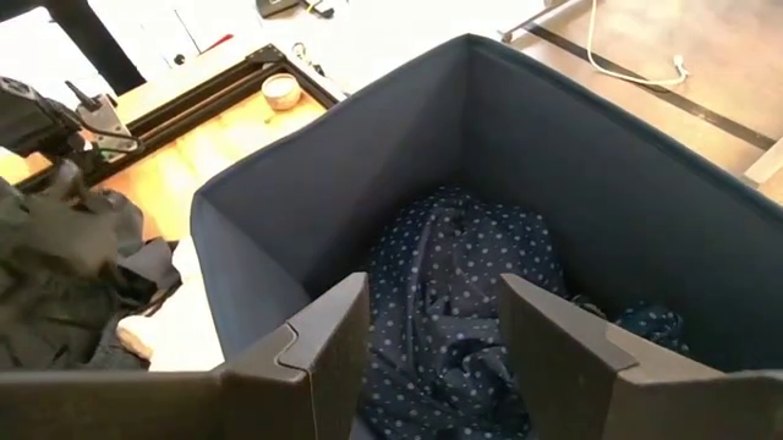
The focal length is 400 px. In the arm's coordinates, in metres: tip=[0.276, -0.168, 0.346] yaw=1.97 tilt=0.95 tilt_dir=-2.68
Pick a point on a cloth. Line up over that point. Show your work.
Cloth: at (438, 395)
Going straight down, the gripper lands at: (436, 409)
Error right in the picture ≈ 0.002 m
Error up in the picture ≈ 0.009 m
Picture right, in the arm's axes = (cos(yaw), sin(yaw)) = (cos(1.97), sin(1.97)) = (-0.389, 0.921)
Picture up, in the arm's axes = (-sin(yaw), cos(yaw)) = (-0.921, -0.389)
Move = error right × picture right + error up × picture up = 0.002 × (-0.389, 0.921) + 0.009 × (-0.921, -0.389) = (-0.009, -0.002) m
Target = tip + move = (0.276, -0.168) + (-0.009, -0.002) = (0.267, -0.170) m
Distance to move = √((-0.009)² + (-0.002)²) = 0.009 m
Lined up to begin with (within 0.02 m)? 0.009 < 0.02, so yes
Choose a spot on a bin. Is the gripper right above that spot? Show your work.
Bin: at (474, 120)
Going straight down, the gripper lands at: (436, 409)
Error right in the picture ≈ 0.049 m
Error up in the picture ≈ 0.242 m
Picture right, in the arm's axes = (cos(yaw), sin(yaw)) = (cos(1.97), sin(1.97)) = (-0.389, 0.921)
Picture up, in the arm's axes = (-sin(yaw), cos(yaw)) = (-0.921, -0.389)
Move = error right × picture right + error up × picture up = 0.049 × (-0.389, 0.921) + 0.242 × (-0.921, -0.389) = (-0.242, -0.049) m
Target = tip + move = (0.276, -0.168) + (-0.242, -0.049) = (0.034, -0.217) m
Distance to move = √((-0.242)² + (-0.049)²) = 0.247 m
Lined up (within 0.02 m)? 0.247 ≥ 0.02, so no
